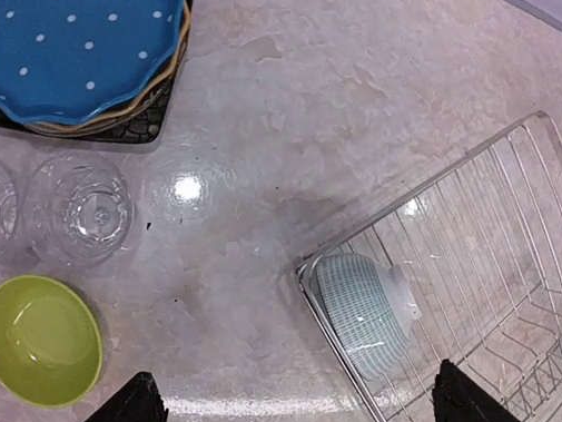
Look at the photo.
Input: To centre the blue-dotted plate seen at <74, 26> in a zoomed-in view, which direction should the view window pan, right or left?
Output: Left.
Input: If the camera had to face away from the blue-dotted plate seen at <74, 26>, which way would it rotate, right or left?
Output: Right.
